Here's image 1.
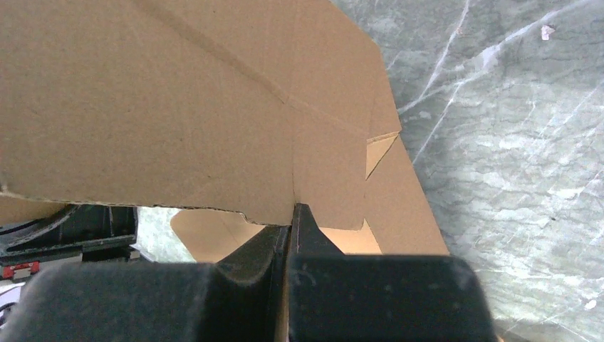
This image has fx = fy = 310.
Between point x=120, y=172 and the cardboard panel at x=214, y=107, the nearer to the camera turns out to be point x=120, y=172.
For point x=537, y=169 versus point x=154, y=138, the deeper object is point x=537, y=169.
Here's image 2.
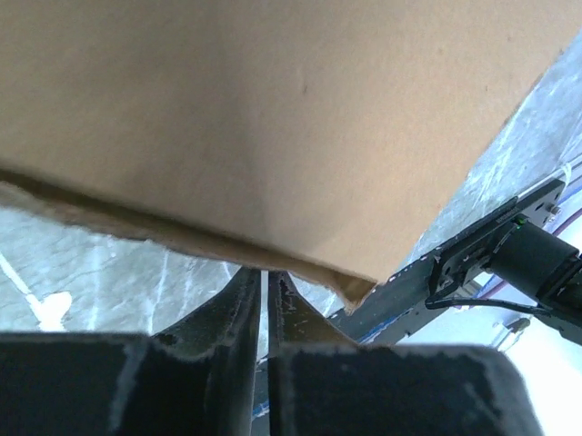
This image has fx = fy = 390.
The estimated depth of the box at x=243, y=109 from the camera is 9.0 centimetres.
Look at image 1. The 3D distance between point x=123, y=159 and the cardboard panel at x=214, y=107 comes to 3.2 centimetres.
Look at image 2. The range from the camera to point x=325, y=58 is 9.5 centimetres.
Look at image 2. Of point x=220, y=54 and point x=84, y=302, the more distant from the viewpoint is point x=84, y=302.
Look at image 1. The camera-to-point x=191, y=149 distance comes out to 9.0 centimetres.
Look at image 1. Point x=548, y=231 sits 21.5 centimetres from the camera.
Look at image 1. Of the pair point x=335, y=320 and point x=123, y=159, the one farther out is point x=123, y=159.
